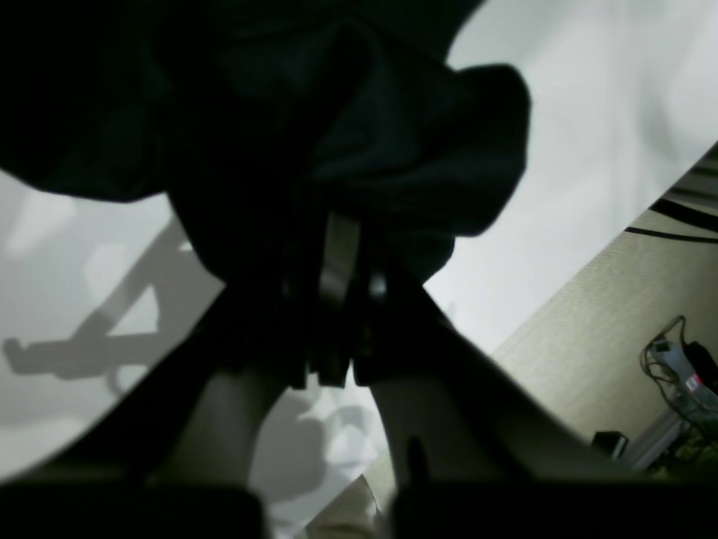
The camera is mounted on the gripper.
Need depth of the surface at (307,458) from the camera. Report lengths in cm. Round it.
21 cm, roughly.
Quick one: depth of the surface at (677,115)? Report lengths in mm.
Close to 202 mm.
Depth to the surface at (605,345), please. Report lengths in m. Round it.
It's 1.46 m away.
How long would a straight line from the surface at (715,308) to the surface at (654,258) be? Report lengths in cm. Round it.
Just about 42 cm.
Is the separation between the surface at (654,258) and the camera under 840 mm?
No
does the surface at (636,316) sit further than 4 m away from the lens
No
